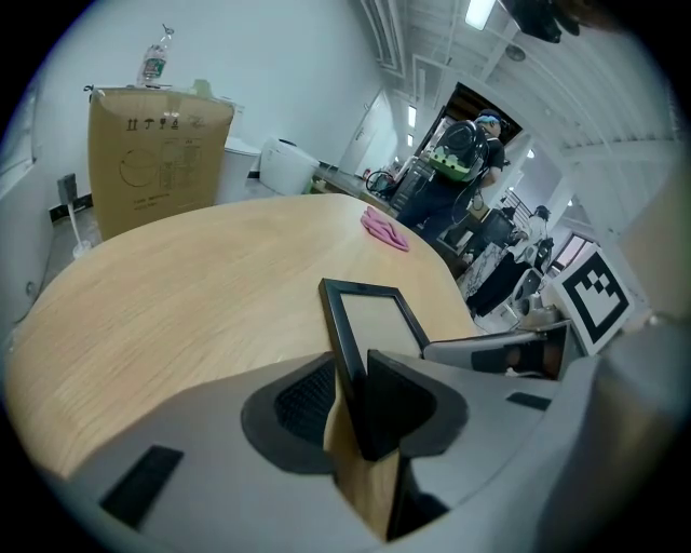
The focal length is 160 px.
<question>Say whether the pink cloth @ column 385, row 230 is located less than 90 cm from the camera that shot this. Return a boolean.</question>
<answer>true</answer>
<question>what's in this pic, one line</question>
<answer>A wrist or hand-held gripper view of a black frame on a wooden table, with a cardboard box and people in the background.</answer>
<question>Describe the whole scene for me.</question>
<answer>A gripper is over a light wood table with a black rectangular frame and a folded pink item on it. Behind the table there's a large cardboard box with a plastic bottle on top, against a white wall. On the right, a person wearing a backpack-like device and another person in a light top are in a workspace with a white ceiling.</answer>
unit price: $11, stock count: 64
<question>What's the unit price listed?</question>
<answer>The unit price is $11.</answer>
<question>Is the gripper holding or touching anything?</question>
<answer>It has the black rectangular frame between its jaws.</answer>
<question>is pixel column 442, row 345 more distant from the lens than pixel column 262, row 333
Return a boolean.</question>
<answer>true</answer>
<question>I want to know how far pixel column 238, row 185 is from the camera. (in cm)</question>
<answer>around 92.0 cm</answer>
